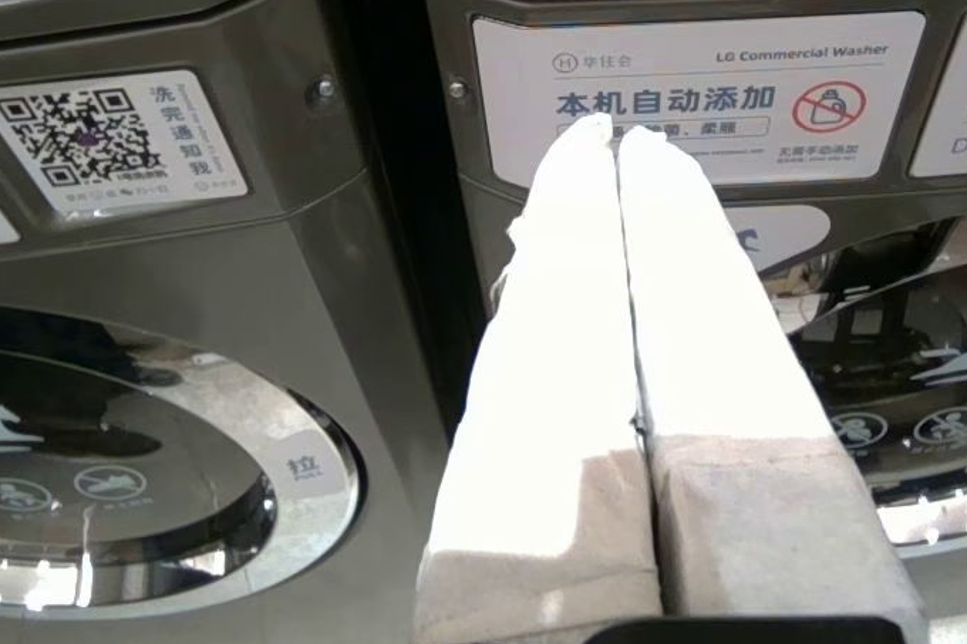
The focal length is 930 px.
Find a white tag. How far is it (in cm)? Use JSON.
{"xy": [772, 91], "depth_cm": 41.5}
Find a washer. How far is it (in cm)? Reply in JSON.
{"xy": [26, 411], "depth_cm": 64.0}
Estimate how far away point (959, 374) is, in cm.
66.6
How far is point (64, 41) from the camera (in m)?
0.383
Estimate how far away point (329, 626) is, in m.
1.002
